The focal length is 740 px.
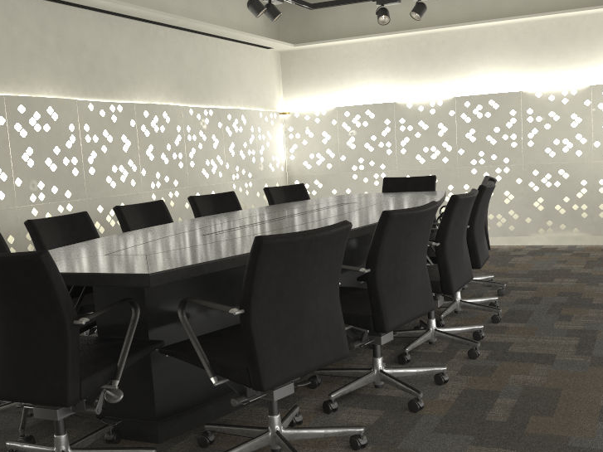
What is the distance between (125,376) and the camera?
8.49 ft

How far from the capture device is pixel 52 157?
4.70m

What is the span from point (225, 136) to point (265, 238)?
15.2ft

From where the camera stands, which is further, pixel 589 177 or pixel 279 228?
pixel 589 177

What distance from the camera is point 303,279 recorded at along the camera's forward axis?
2.17 meters

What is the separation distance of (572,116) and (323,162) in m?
2.40

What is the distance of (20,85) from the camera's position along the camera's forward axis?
15.0 feet

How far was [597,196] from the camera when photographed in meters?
6.35

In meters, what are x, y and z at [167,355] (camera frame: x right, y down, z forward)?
(-0.42, 0.41, 2.33)

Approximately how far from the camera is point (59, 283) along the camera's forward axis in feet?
6.67

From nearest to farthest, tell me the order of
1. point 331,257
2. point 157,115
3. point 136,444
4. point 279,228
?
point 331,257 < point 136,444 < point 279,228 < point 157,115

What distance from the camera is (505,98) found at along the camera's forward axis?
6.58 meters

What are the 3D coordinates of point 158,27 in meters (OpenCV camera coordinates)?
(-1.11, -1.54, 5.82)

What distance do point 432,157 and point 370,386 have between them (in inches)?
173

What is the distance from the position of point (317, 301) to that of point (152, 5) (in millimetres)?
4166

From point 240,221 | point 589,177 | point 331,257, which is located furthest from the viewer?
point 589,177

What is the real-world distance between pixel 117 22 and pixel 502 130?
3.43 m

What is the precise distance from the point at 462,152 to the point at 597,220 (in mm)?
1384

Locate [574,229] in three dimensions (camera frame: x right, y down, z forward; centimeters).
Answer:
(248, 3, 660)

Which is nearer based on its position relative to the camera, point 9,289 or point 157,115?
point 9,289

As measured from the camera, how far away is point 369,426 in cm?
257

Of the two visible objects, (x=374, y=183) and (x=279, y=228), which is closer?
(x=279, y=228)

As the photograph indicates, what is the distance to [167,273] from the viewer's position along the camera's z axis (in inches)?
85.6
